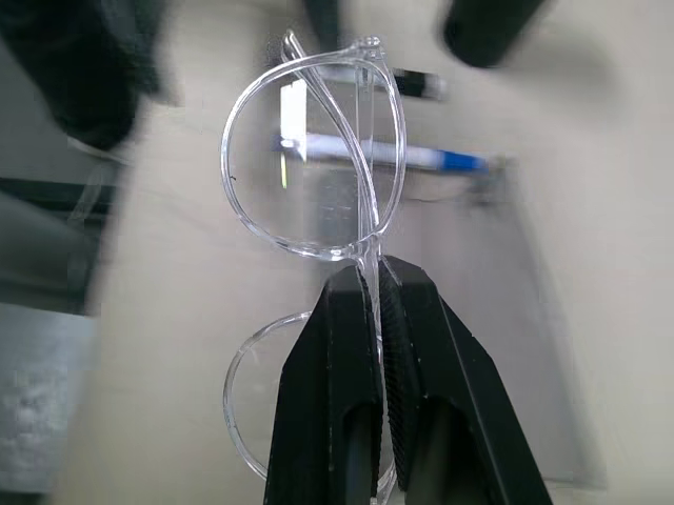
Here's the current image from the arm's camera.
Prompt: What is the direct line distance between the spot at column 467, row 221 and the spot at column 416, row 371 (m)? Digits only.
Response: 0.204

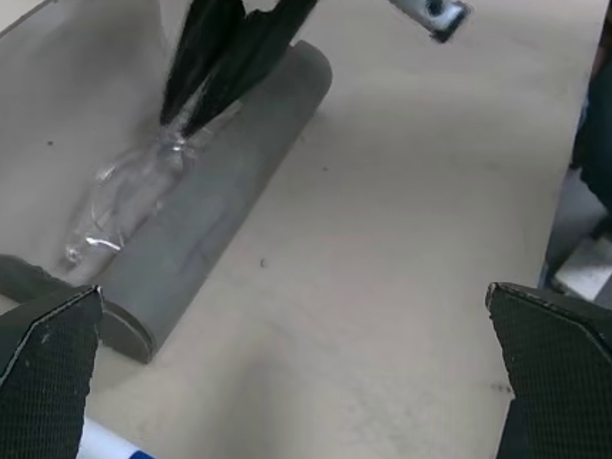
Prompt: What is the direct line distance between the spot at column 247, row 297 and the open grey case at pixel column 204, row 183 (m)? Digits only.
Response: 0.041

